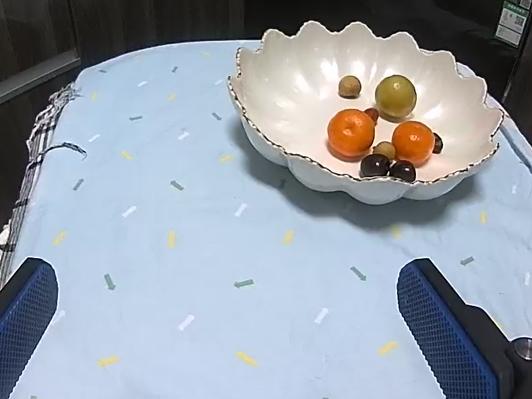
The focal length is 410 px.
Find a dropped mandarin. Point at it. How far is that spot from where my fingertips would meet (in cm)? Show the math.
Where the fingertips would meet: pixel (225, 250), depth ≈ 13.1 cm
Dropped mandarin: pixel (350, 131), depth ≈ 37.9 cm
Forward = object depth - fingertip depth = 37.9 - 13.1 = 24.8 cm
Right of the fingertips ≈ 11.8 cm
Down from the fingertips ≈ -4.6 cm
Straight-line distance = sqrt(forward^2 + right^2 + down^2) = sqrt(24.8^2 + 11.8^2 + (-4.6)^2) = 27.8 cm
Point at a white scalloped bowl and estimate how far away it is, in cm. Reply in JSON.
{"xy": [282, 88], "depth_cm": 47.1}
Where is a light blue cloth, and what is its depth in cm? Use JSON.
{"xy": [226, 389], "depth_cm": 23.2}
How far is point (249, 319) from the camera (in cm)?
27.5
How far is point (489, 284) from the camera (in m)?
0.28
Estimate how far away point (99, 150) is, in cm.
41.3
